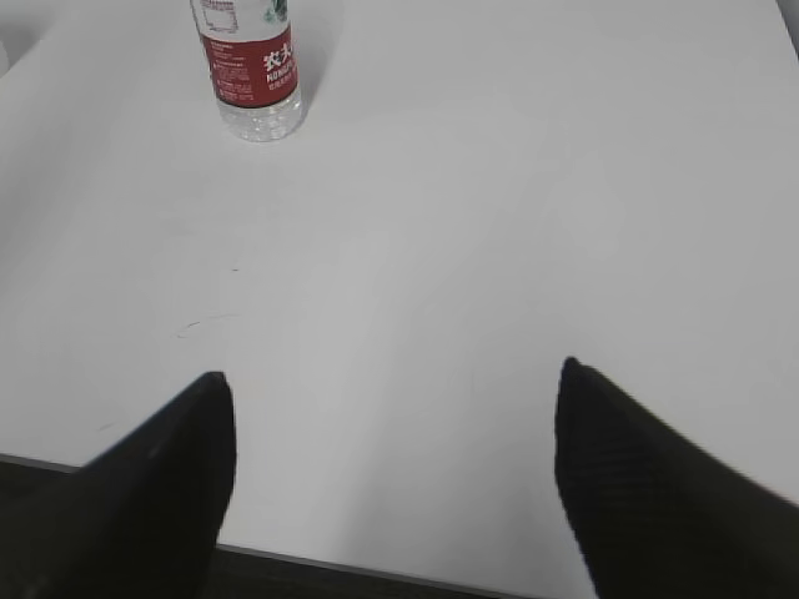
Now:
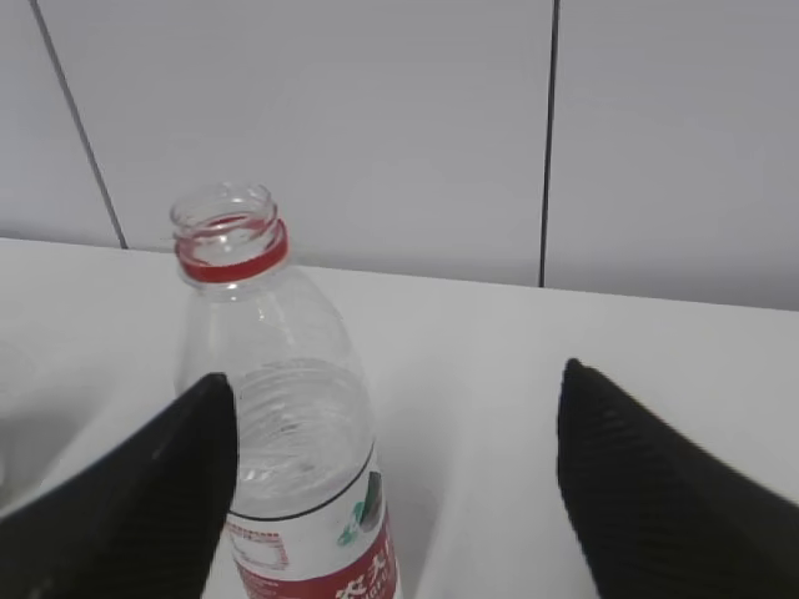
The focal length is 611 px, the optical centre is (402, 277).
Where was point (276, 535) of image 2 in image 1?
[231, 4]
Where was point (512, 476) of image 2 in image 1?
[371, 56]
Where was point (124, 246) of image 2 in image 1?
out of view
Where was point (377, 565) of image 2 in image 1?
[286, 52]
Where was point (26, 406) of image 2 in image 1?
[5, 20]
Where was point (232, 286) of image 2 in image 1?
out of view
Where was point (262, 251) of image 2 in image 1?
out of view
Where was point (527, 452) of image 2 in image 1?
[382, 44]
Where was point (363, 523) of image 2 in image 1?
[277, 12]
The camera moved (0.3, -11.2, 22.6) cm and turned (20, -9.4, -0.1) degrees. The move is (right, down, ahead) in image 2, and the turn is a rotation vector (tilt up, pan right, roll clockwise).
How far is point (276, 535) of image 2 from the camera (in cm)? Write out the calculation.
Match in image 1: (231, 4)
Lens distortion: small
Without the rotation = (231, 4) rotated by (-20, 9.4, 0.1) degrees = (346, 238)
Shift in y = 238 - 535 = -297 px
Pixels from centre = 238 - 277 = -39 px
Depth = (focal length * move down - pixels from centre * move ahead) / shift = (611 * (-11.2) - (-39) * 22.6) / (-297) = (-6843.2 - (-881.4)) / (-297) = -5961.8 / (-297) = 20.1 cm
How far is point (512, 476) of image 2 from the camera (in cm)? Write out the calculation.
Match in image 1: (371, 56)
Lens distortion: small
Without the rotation = (371, 56) rotated by (-20, 9.4, 0.1) degrees = (472, 278)
Shift in y = 278 - 476 = -198 px
Pixels from centre = 278 - 277 = 1 px
Depth = (focal length * move down - pixels from centre * move ahead) / shift = (611 * (-11.2) - 1 * 22.6) / (-198) = (-6843.2 - 22.6) / (-198) = -6865.8 / (-198) = 34.7 cm
